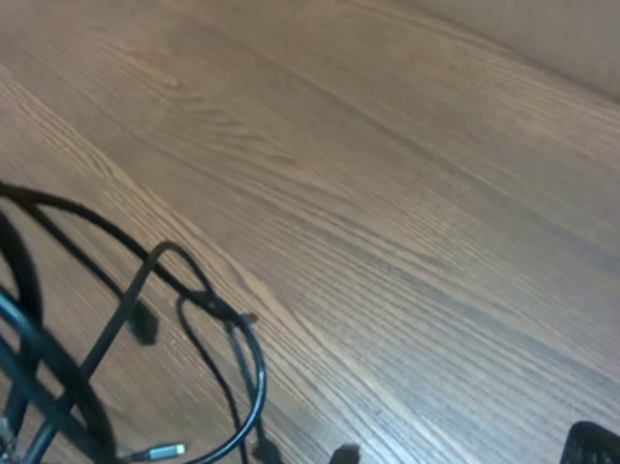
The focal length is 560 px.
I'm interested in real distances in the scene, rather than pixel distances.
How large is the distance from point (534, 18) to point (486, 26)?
0.06m

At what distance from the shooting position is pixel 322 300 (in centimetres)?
50.5

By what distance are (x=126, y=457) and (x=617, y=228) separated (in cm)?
47.1

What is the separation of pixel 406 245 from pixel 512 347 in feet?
0.42

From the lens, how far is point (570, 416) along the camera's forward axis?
1.441 feet

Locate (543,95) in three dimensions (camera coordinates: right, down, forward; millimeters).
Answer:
(241, -141, 590)

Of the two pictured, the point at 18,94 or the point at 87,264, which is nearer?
the point at 87,264

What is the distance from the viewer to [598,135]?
55.9 cm

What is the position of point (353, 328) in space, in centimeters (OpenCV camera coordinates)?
(3.7, 8.5, 49.0)

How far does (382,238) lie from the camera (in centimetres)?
52.9

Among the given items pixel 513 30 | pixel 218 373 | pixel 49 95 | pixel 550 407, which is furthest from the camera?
pixel 49 95

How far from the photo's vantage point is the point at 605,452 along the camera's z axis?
83 millimetres

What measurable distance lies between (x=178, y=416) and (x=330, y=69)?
403 mm

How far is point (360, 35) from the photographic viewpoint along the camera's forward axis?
65.9cm

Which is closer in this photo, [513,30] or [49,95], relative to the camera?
[513,30]

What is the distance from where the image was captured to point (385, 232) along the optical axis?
532mm

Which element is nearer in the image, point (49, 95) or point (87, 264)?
point (87, 264)

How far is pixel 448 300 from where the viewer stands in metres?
0.49

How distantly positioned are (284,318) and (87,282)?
20.0 centimetres

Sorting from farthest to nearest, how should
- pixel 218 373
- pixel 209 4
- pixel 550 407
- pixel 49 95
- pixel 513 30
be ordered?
pixel 209 4
pixel 49 95
pixel 513 30
pixel 218 373
pixel 550 407

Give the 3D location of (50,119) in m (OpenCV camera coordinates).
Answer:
(-0.304, -0.132, 0.648)

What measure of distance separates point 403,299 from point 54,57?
0.53m

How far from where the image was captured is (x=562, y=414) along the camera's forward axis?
1.445 ft
